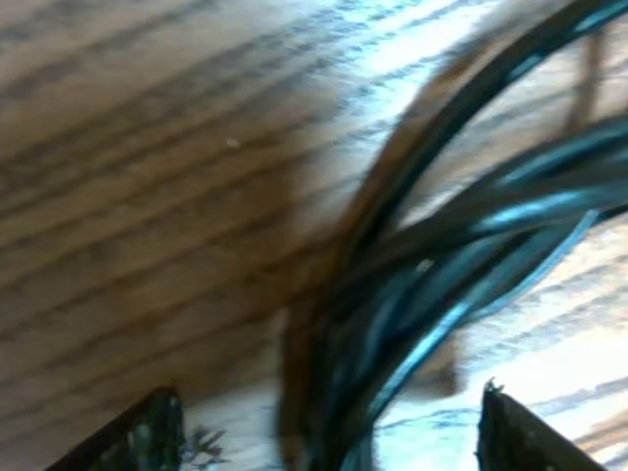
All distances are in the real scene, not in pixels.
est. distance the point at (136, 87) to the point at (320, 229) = 3.8 cm
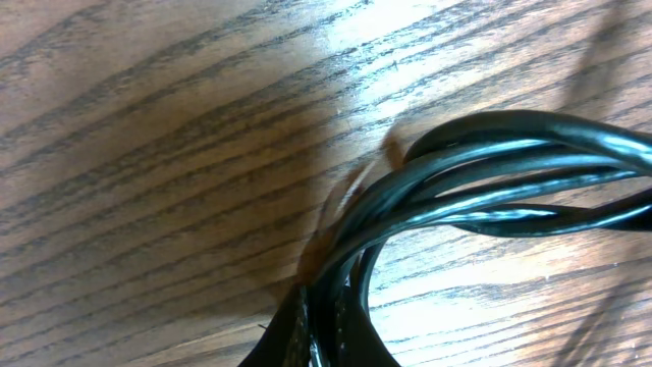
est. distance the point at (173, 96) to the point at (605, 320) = 15.4 cm
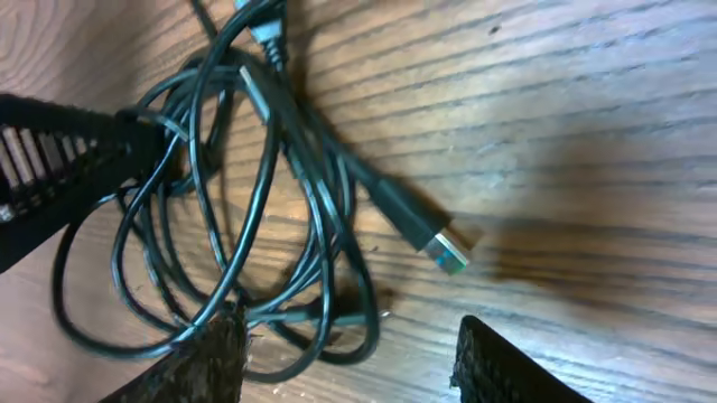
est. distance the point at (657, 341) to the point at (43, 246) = 37.3 cm
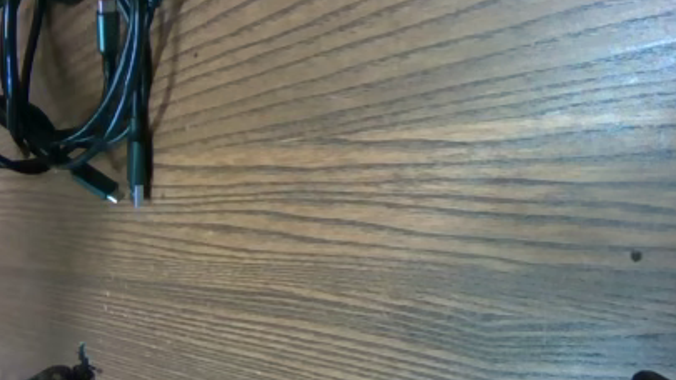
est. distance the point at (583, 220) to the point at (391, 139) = 7.8 cm
